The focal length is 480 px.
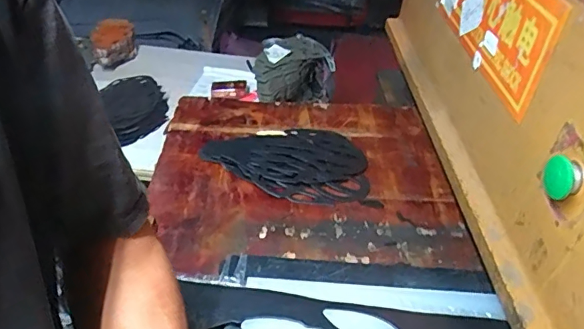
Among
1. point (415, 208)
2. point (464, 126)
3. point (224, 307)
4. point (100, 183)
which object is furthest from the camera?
point (415, 208)

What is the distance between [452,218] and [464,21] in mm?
290

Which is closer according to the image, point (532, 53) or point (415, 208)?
point (532, 53)

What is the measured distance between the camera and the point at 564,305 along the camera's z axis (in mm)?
439

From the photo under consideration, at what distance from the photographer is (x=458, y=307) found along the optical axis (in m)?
0.560

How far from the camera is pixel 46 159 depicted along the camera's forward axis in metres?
0.299

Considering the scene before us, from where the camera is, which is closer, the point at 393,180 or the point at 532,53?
the point at 532,53

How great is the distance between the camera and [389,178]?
0.804 metres

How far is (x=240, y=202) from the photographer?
73.7 cm

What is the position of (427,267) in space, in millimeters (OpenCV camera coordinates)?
(182, 138, 648)

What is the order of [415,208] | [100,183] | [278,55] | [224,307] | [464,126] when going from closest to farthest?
[100,183]
[224,307]
[464,126]
[415,208]
[278,55]

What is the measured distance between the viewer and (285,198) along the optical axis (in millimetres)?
744

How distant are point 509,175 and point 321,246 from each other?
0.261 m

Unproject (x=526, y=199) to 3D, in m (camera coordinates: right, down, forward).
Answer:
(0.246, 0.037, 0.510)

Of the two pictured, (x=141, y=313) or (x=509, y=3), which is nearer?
(x=141, y=313)

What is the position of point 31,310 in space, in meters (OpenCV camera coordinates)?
(-0.153, 0.086, 0.285)

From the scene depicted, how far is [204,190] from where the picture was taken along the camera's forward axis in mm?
753

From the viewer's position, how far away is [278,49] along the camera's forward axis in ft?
3.642

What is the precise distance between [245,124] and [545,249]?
1.881 feet

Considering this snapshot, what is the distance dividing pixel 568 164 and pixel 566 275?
99 millimetres

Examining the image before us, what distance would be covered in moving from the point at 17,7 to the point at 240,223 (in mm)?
472

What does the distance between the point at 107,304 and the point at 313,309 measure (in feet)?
0.865

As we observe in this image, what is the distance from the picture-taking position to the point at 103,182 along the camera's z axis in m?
0.342
